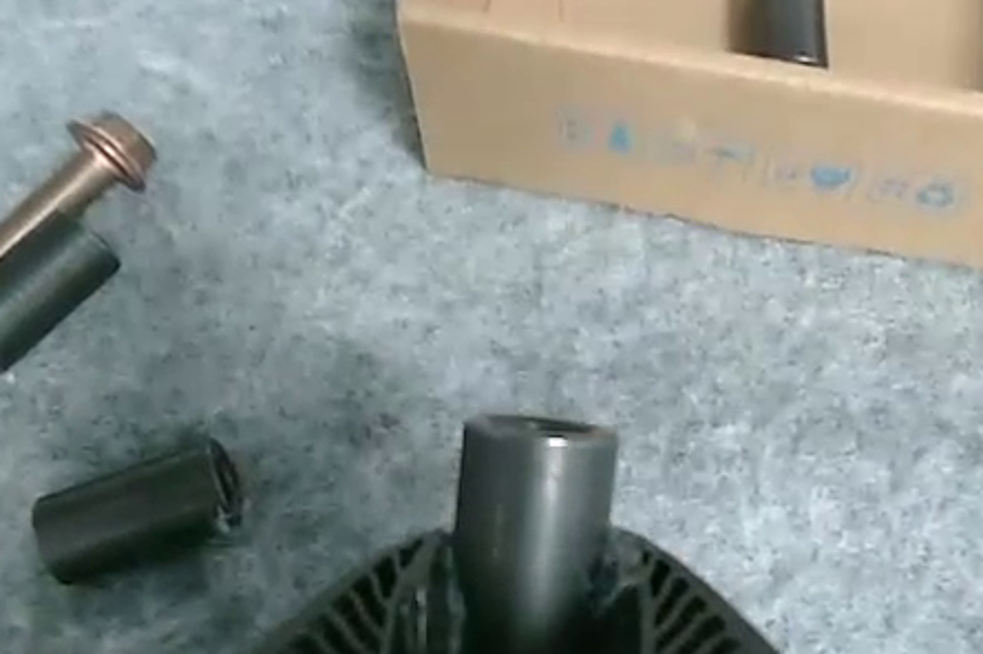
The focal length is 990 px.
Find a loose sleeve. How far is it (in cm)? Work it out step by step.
Location: (138, 507)
Endpoints: (122, 470), (157, 560)
Span in pixels = sqrt((157 - 122)^2 + (560 - 470)^2) = 97 px
Physical span ≈ 1.8 cm
Depth = focal length * physical span / span in pixels = 990 * 1.8 / 97 = 18.4 cm
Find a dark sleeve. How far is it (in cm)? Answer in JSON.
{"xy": [533, 491], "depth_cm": 11.4}
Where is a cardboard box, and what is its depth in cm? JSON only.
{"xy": [772, 173], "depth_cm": 20.8}
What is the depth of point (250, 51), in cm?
25.0
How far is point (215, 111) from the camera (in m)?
0.241
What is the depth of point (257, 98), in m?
0.243
